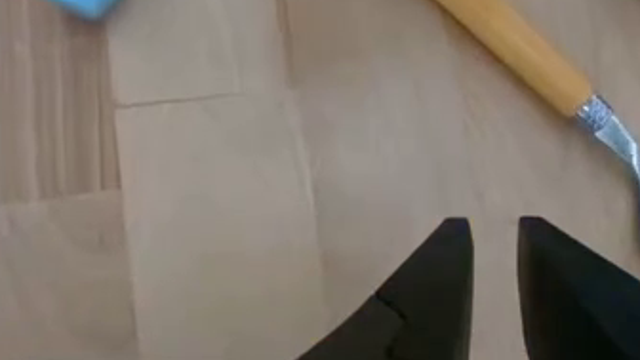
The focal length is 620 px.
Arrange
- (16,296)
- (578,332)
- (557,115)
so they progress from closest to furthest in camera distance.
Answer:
1. (578,332)
2. (16,296)
3. (557,115)

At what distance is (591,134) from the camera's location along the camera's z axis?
18.2 centimetres

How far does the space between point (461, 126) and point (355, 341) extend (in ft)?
0.405

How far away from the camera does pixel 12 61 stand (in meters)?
0.166

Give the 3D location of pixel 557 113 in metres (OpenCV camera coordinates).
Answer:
(0.074, -0.020, 0.182)

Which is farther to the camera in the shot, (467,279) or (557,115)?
(557,115)

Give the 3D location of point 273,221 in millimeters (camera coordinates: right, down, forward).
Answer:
(-11, 11, 168)

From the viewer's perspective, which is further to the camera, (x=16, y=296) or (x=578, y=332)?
(x=16, y=296)

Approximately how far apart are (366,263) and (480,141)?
49mm

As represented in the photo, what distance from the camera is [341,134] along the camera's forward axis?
173 mm

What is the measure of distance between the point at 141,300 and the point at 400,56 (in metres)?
0.094

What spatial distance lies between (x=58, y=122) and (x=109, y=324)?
0.051m

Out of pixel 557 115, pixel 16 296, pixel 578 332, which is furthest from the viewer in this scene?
pixel 557 115

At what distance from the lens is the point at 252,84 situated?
0.172 m

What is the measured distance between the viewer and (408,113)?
0.578 ft

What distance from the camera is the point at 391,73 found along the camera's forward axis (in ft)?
0.582

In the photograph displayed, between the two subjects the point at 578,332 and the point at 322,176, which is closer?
the point at 578,332

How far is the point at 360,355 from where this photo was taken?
62mm

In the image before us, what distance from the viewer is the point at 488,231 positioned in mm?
175

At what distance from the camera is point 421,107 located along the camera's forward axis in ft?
0.581

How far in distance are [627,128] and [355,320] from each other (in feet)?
0.493

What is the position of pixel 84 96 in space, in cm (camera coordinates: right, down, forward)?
(-5.8, -2.2, 16.7)

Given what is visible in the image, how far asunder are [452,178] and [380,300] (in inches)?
4.21
